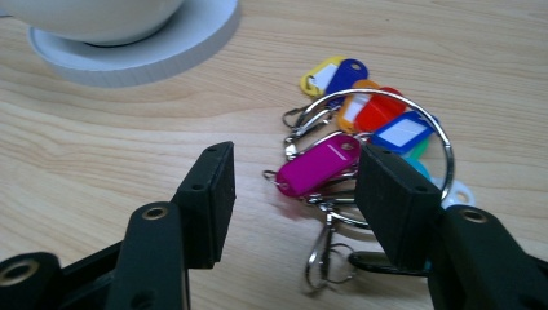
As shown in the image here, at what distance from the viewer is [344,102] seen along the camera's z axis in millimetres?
174

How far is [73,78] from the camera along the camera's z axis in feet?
0.652

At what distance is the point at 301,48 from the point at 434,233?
0.177 metres

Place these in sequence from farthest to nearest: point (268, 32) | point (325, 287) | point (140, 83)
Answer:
point (268, 32), point (140, 83), point (325, 287)

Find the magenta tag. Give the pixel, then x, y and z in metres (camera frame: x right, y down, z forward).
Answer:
(317, 167), at (0.022, 0.006, 0.141)

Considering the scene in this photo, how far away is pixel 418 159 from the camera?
0.516ft

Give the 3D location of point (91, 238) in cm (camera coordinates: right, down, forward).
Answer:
(-9.1, 4.2, 14.0)

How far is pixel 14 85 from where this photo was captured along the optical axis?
203mm

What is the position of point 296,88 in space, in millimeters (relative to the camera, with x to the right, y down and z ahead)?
(16, -46, 192)

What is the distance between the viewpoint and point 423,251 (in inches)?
3.03

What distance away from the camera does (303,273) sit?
0.129 m

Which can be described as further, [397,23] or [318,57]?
[397,23]

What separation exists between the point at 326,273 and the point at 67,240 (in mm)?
128

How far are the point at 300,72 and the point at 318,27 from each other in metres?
0.057

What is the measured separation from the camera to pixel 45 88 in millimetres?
200

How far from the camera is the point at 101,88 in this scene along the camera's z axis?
0.650ft

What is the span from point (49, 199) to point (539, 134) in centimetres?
28.4

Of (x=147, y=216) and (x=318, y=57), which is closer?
(x=147, y=216)
